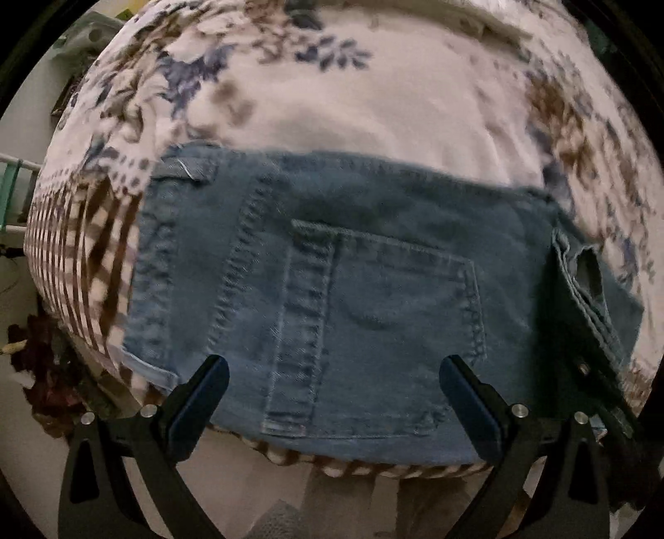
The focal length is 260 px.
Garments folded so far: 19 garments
**Question:** What is the range offset of point (350, 112) behind point (227, 247) in cm? Round it. Spell it out.
**Answer:** four centimetres

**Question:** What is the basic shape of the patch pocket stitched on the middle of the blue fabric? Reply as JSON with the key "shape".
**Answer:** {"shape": "rectangle"}

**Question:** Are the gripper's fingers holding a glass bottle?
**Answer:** No, they aren't

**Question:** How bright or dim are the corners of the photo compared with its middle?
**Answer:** The corners are darker than the middle.

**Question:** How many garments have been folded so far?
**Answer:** 19 garments

